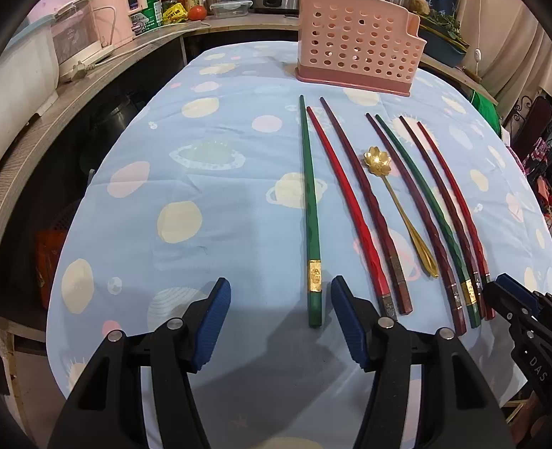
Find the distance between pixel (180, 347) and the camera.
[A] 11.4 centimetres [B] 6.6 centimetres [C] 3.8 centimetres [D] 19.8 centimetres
[B]
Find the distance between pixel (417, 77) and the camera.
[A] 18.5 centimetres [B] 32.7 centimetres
[B]
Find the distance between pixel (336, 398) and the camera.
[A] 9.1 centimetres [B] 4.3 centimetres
[A]
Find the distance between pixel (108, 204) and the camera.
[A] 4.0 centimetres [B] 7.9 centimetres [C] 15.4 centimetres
[C]
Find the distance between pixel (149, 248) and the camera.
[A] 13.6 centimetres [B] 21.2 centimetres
[A]
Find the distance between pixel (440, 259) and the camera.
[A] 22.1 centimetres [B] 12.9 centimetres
[B]
